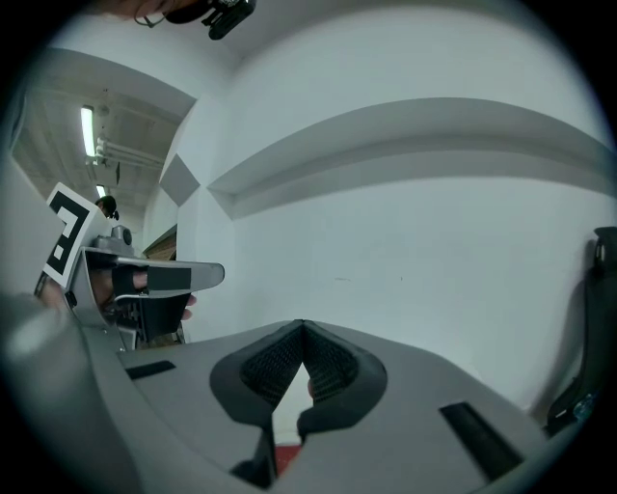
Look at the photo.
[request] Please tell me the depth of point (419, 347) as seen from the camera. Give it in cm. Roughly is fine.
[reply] Roughly 31 centimetres.
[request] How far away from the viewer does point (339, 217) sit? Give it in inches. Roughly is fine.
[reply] Roughly 18 inches.
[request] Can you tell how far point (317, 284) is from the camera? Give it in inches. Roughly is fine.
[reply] Roughly 19 inches.
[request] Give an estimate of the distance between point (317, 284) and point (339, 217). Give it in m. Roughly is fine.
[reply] Roughly 0.23 metres.
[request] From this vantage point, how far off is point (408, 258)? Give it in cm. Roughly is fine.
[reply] Roughly 35 centimetres.
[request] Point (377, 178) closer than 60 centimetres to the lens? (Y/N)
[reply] Y.
